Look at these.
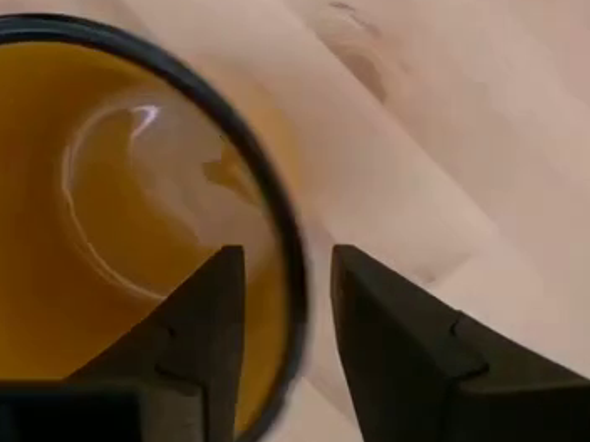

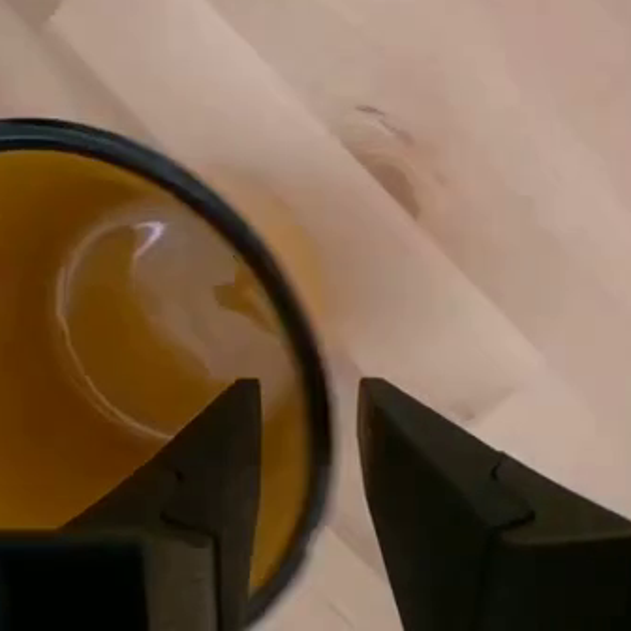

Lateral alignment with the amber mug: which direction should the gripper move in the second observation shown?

left

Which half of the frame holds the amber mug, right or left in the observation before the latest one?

left

